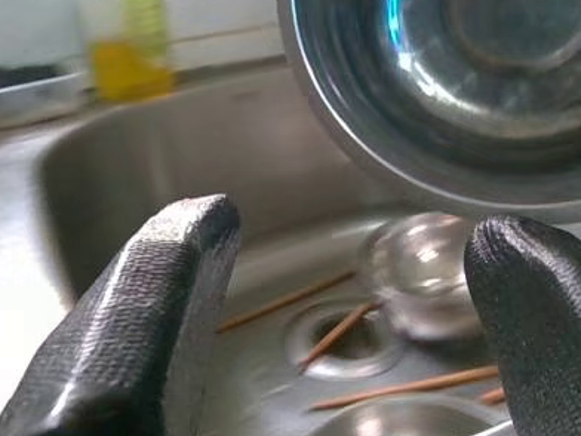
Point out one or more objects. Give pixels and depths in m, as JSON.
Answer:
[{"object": "small bowl", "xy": [420, 273], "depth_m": 0.535}]

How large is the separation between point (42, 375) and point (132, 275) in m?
0.014

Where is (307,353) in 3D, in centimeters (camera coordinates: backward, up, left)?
(-52.0, -11.4, -1.5)

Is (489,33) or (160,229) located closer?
(160,229)

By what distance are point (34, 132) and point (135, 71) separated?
0.100m

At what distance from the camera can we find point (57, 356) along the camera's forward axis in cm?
6.4

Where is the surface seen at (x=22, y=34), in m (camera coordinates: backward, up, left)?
(-0.517, 0.159, 0.231)

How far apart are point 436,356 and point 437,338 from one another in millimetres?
20

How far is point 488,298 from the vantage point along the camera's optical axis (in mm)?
98

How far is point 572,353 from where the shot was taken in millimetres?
70

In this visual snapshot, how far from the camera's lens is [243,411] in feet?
1.552

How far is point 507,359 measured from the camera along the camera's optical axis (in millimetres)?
90

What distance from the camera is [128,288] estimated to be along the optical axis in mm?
70

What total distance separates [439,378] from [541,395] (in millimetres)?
410

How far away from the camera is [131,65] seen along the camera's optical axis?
50.7cm

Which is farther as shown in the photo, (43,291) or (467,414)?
(467,414)

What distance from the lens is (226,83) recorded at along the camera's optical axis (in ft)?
1.828

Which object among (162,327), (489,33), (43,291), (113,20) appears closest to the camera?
(162,327)
